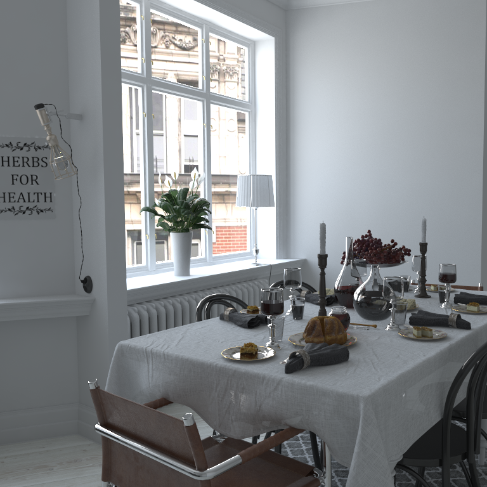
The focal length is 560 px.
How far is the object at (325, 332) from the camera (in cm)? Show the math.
Opposite edges: (304, 332), (346, 333)
Physical size ~ 15.8 cm
Size in the image = sqrt((346 - 304)**2 + (333 - 332)**2) = 42 px
Distance = focal length * physical size / size in the image = 560 * 15.8 / 42 = 210.7 cm
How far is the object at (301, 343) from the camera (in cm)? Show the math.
Opposite edges: (288, 339), (356, 339)
Physical size ~ 25.2 cm
Size in the image = 356 - 288 = 68 px
Distance = focal length * physical size / size in the image = 560 * 25.2 / 68 = 207.5 cm
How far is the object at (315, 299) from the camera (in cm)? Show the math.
Opposite edges: (294, 296), (336, 300)
Physical size ~ 21.9 cm
Size in the image = sqrt((336 - 294)**2 + (300 - 296)**2) = 42 px
Distance = focal length * physical size / size in the image = 560 * 21.9 / 42 = 292.0 cm
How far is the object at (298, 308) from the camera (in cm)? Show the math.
Opposite edges: (298, 296), (298, 319)
Physical size ~ 10.3 cm
Size in the image = 319 - 296 = 23 px
Distance = focal length * physical size / size in the image = 560 * 10.3 / 23 = 250.8 cm
